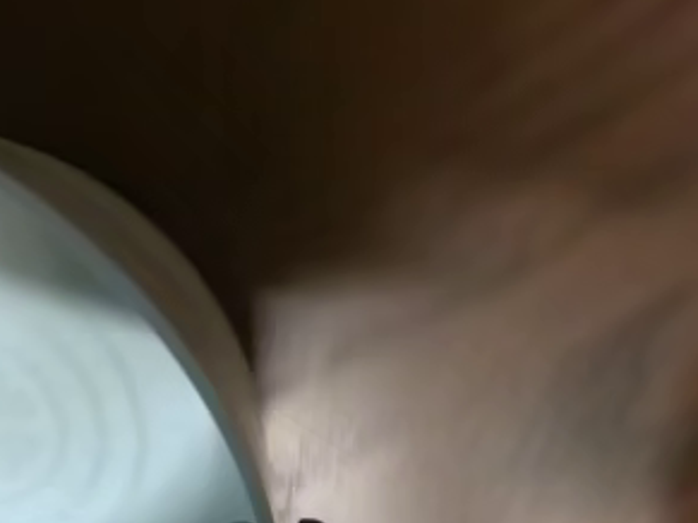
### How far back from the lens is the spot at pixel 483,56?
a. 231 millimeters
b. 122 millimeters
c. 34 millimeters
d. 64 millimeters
b. 122 millimeters

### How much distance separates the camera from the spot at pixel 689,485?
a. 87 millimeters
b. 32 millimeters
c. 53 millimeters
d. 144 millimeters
d. 144 millimeters

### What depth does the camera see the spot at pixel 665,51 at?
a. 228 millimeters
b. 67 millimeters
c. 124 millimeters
c. 124 millimeters

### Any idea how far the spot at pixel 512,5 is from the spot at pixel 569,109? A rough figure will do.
18 millimeters

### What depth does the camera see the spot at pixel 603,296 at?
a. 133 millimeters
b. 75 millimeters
a. 133 millimeters

